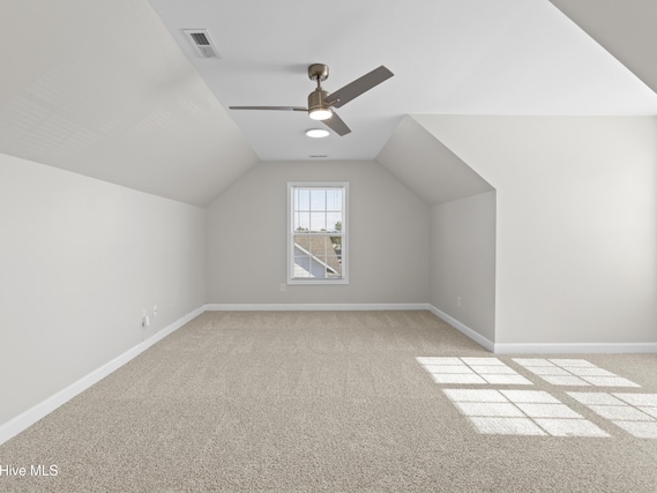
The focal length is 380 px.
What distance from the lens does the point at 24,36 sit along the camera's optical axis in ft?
5.36

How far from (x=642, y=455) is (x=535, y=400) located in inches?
28.9

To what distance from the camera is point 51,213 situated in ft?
8.33

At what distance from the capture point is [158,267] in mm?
4337

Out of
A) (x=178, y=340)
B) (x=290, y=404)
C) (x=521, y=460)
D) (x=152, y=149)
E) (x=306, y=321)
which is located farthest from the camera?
(x=306, y=321)

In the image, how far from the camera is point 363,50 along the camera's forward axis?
2.53 m

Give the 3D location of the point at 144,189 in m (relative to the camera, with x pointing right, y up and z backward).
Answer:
(-1.92, 0.59, -3.91)

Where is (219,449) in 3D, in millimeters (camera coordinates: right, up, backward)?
(-604, -1129, -2087)

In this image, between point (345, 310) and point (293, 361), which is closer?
point (293, 361)

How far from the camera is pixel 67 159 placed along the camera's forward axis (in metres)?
2.59

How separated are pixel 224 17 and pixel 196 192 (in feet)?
10.9

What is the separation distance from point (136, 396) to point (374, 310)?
402cm

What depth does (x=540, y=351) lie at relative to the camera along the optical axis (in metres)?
3.93

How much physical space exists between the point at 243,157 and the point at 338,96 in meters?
3.05

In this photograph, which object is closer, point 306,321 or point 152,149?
point 152,149

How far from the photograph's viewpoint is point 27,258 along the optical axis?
2.32 metres

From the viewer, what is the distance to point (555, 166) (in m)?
3.89

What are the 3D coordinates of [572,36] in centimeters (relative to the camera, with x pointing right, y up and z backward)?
(149, 129, -234)

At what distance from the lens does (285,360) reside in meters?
3.64

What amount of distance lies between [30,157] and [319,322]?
3760mm

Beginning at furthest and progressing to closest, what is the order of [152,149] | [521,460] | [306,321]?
[306,321]
[152,149]
[521,460]

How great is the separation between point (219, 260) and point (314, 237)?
5.22ft

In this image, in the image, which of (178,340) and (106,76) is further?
(178,340)
